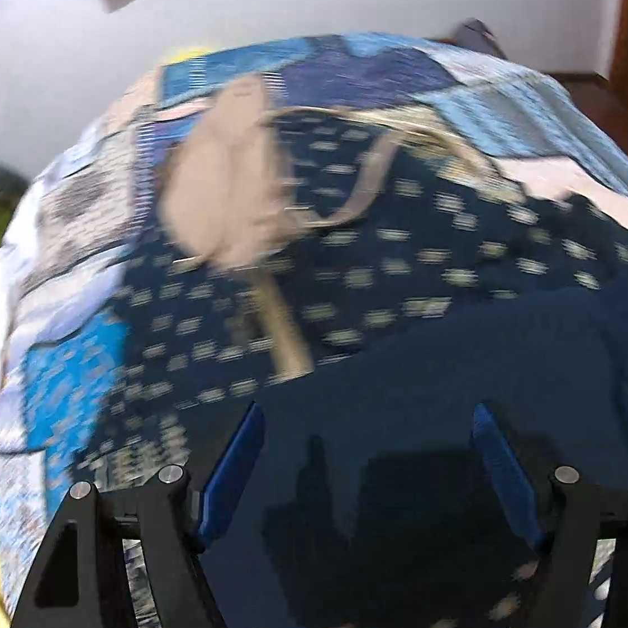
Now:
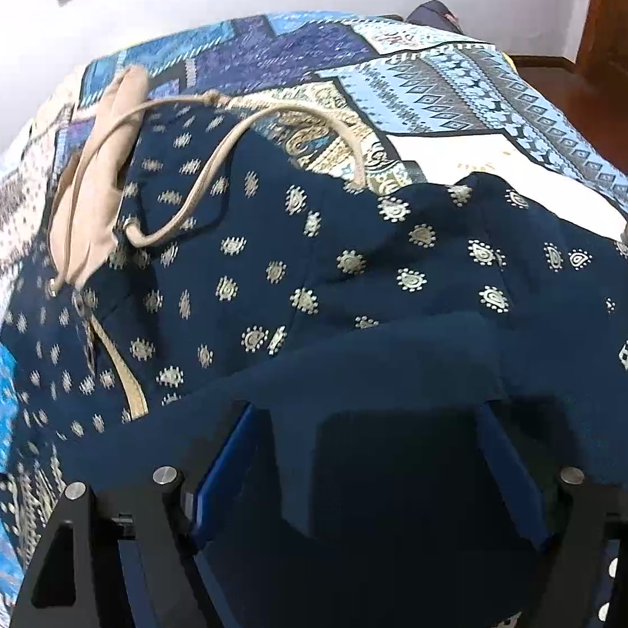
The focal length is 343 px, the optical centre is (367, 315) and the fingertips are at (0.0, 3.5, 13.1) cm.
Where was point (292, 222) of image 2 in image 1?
[439, 219]
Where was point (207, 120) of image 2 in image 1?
[340, 131]
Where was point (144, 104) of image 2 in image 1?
[279, 110]
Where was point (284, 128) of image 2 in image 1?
[410, 145]
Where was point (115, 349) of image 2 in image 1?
[281, 315]
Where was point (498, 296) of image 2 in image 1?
[590, 279]
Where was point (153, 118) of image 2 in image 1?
[281, 123]
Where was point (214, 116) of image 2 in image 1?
[346, 128]
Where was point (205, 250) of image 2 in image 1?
[363, 236]
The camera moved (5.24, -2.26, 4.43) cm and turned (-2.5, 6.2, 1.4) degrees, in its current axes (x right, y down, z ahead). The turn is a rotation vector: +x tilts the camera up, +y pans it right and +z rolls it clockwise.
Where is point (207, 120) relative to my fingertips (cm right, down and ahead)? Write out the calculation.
Same point in image 1: (340, 131)
Lens distortion: too large to triangulate
Depth by eye ≈ 16.8 cm
Right of the camera ≈ -9.8 cm
Down from the camera ≈ -11.9 cm
Offset = (right, down, depth) - fingertips = (-9.8, -11.9, 16.8) - (0.0, 3.5, 13.1) = (-9.8, -15.4, 3.7) cm
Is that point where the fingertips would close? no
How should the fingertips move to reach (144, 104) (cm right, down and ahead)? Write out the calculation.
Same point in image 1: (279, 110)
Lens distortion: too large to triangulate
Depth by eye ≈ 15.9 cm
Right of the camera ≈ -14.9 cm
Down from the camera ≈ -14.0 cm
Offset = (right, down, depth) - fingertips = (-14.9, -14.0, 15.9) - (0.0, 3.5, 13.1) = (-14.9, -17.5, 2.8) cm
Is that point where the fingertips would close? no
